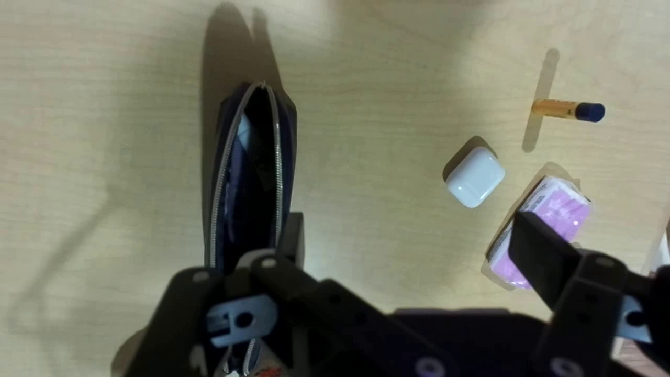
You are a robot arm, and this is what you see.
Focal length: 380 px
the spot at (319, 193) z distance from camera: 34.7 centimeters
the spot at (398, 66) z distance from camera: 33.4 centimeters
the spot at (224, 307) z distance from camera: 10.9 centimeters
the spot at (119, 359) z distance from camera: 34.7 centimeters
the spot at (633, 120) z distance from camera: 40.4 centimeters
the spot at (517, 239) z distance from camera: 15.4 centimeters
